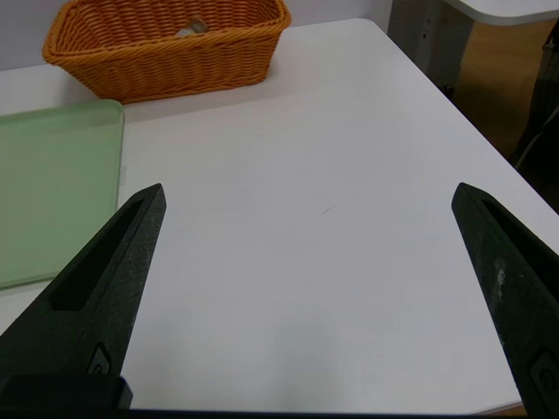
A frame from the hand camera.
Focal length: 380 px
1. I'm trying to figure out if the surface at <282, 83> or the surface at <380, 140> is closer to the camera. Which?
surface at <380, 140>
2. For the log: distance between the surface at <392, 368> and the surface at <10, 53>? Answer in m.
0.678
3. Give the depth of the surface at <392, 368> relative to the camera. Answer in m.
0.255
